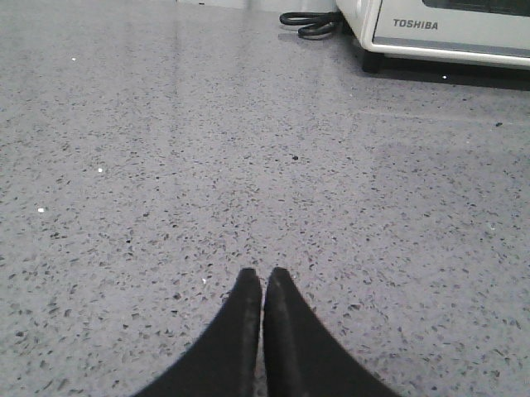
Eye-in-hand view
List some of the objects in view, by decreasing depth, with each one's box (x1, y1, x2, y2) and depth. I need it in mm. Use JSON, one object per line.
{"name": "black power cord", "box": [280, 12, 344, 38], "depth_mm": 532}
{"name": "white toaster oven", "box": [337, 0, 530, 73], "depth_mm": 368}

